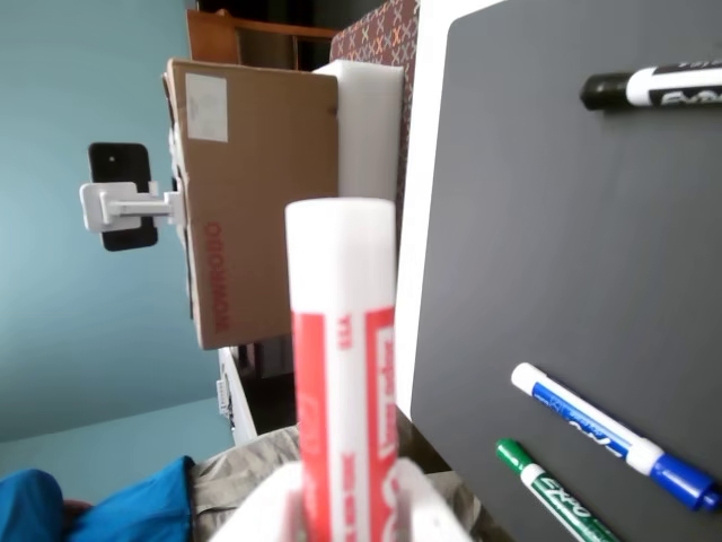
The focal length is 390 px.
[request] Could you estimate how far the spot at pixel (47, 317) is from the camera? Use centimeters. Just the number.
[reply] 259.0
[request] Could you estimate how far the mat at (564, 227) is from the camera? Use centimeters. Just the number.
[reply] 24.2
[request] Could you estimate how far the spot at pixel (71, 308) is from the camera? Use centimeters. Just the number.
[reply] 262.7
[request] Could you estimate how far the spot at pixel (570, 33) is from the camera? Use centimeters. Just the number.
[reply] 21.9
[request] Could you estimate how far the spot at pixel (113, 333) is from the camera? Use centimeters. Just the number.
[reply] 277.6
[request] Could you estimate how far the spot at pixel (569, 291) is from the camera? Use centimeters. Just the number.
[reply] 24.7
